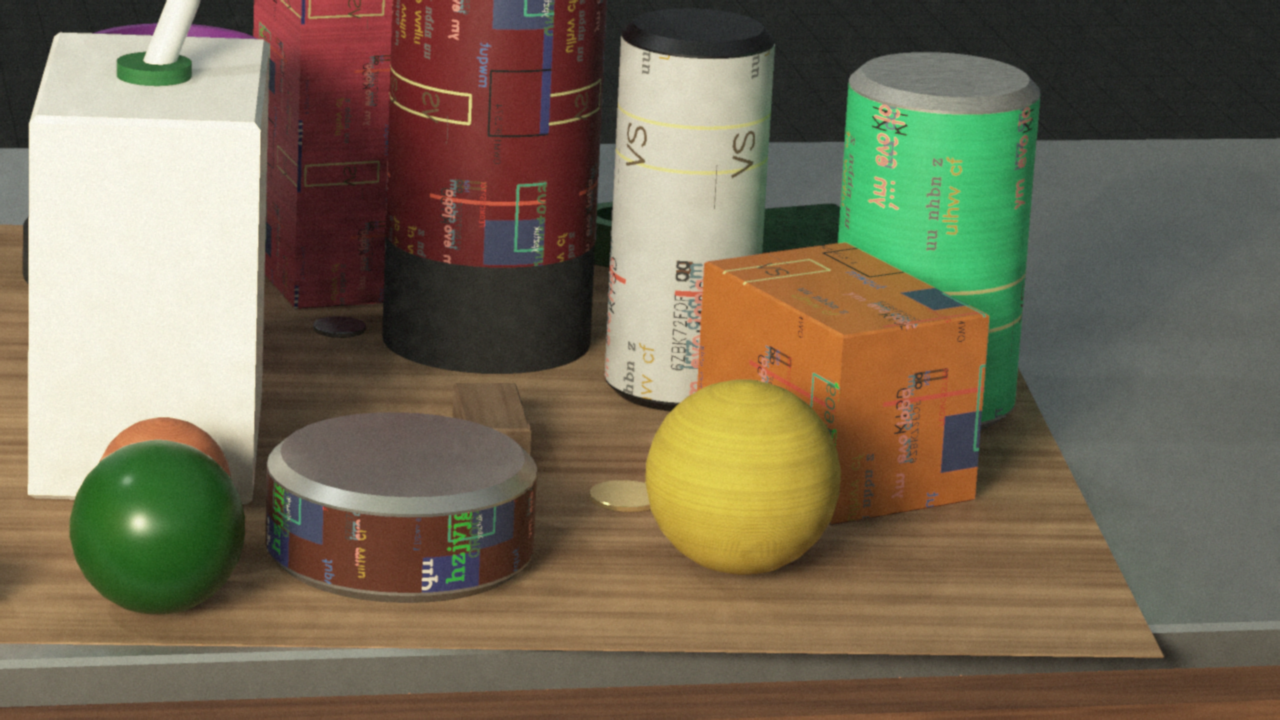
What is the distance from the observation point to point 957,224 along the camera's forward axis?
58.93 inches

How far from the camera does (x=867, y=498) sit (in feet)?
4.730

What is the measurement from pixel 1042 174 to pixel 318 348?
0.392m

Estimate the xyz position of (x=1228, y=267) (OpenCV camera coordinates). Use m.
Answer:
(0.232, -0.036, 1.729)

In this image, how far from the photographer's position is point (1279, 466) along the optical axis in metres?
1.514

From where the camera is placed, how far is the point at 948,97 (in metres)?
1.486

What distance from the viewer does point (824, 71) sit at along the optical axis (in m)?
4.601

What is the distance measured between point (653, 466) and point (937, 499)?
125 millimetres

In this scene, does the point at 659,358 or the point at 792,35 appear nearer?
the point at 659,358

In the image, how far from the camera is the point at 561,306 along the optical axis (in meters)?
1.567

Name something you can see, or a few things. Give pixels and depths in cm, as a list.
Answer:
- can [947, 187]: 149.2 cm
- coin [620, 496]: 144.8 cm

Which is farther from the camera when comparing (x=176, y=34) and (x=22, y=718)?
(x=176, y=34)

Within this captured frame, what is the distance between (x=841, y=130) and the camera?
439.0 cm

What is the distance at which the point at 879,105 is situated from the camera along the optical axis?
4.898 ft

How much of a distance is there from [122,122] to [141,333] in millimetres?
70

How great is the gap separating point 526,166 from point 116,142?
0.199m

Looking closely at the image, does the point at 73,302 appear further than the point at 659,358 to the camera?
No

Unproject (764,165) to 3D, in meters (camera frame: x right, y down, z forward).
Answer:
(0.043, -0.067, 1.521)
